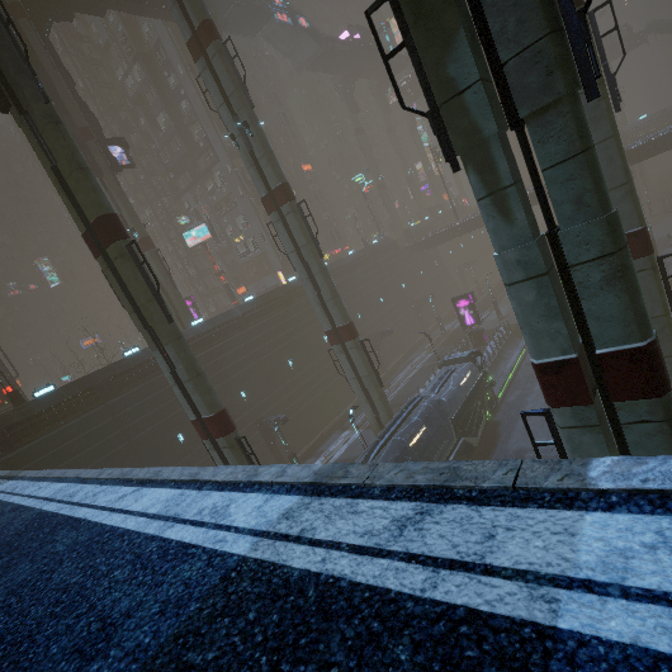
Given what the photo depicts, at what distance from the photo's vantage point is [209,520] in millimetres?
3994

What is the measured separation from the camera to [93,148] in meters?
33.1

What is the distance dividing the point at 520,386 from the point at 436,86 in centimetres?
2898

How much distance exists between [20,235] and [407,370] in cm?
7400

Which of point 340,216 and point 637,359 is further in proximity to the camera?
point 340,216

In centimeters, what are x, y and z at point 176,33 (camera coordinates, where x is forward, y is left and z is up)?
(5019, 1860, 3563)

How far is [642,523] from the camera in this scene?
1876 mm

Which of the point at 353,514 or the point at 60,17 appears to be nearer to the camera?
the point at 353,514

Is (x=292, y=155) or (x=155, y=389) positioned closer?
(x=155, y=389)

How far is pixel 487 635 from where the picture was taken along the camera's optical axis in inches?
66.9

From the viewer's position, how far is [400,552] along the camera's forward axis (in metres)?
2.41

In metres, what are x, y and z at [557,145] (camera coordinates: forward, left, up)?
(6.70, -3.73, 3.20)

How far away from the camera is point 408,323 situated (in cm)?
5442

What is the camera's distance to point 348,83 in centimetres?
6210

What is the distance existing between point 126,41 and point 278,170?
43394 mm

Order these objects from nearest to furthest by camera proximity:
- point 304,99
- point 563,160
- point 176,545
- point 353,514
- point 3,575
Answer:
point 353,514 → point 176,545 → point 3,575 → point 563,160 → point 304,99

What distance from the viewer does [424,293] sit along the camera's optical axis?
59.1m

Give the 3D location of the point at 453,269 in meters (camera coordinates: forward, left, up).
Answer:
(67.92, -20.01, 11.18)

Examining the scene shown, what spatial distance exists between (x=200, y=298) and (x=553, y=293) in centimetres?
6038

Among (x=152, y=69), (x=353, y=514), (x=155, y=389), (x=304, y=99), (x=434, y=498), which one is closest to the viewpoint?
(x=434, y=498)

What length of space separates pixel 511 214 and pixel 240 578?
288 inches

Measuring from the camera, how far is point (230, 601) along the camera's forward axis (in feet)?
8.92

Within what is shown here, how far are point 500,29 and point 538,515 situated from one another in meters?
7.49
